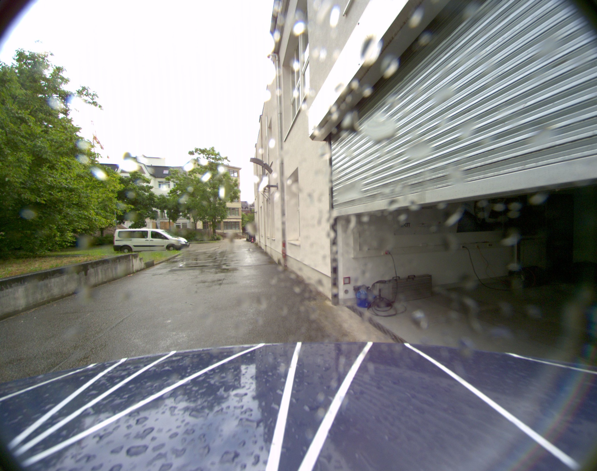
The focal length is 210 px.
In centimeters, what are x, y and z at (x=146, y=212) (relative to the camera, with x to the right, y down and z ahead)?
(-2075, -337, 2839)

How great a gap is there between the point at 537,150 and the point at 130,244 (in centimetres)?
1978

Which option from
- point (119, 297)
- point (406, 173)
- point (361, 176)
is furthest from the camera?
point (119, 297)

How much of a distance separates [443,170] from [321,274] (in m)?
3.11

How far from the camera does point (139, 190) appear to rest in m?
28.0

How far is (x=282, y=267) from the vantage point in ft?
27.8

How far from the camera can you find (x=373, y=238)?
4.13 metres

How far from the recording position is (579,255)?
6266 mm

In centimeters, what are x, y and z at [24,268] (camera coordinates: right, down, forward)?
(-792, 88, 605)

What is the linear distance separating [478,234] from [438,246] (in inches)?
46.9

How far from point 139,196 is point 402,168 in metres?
34.6

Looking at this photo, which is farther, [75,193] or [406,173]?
[75,193]

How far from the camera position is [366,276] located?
404cm

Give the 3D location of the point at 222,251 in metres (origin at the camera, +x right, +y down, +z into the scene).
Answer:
(-6.00, 1.08, 16.28)

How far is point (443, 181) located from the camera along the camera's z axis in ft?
5.51

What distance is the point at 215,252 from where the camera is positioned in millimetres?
15415

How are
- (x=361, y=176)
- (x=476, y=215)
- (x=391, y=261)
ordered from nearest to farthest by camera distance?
(x=476, y=215) → (x=361, y=176) → (x=391, y=261)

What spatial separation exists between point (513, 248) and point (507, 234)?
0.70 meters

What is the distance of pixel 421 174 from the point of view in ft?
6.12

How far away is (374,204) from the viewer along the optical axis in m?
2.58

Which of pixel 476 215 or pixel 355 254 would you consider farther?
pixel 355 254

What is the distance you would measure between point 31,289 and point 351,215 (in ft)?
21.4

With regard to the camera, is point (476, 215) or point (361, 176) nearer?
point (476, 215)
